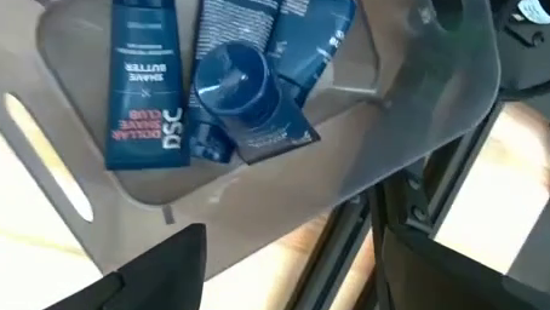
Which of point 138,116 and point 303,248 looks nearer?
point 138,116

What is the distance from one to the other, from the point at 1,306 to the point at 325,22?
0.765 feet

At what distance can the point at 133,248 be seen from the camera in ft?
0.744

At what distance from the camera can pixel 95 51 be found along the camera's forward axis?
0.647ft

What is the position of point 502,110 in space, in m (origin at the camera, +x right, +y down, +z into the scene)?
(0.165, -0.032, 0.294)

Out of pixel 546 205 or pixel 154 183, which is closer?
pixel 154 183

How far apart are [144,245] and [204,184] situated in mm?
51

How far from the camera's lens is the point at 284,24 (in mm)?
200

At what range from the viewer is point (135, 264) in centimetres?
7.6

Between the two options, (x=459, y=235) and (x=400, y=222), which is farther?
(x=459, y=235)

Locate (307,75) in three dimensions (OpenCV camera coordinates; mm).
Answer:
(16, -40, 203)

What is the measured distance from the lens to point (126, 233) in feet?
0.733

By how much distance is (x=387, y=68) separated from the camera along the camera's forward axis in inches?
10.07

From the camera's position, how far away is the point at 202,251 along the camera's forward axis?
99 mm

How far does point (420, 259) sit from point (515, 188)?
286 millimetres

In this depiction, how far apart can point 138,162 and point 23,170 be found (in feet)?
0.200

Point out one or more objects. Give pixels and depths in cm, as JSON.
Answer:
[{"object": "dark-blue tubes", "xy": [216, 68], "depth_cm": 17.6}, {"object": "smoky tub", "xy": [29, 38], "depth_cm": 18.7}]

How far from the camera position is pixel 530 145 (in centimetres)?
31.2
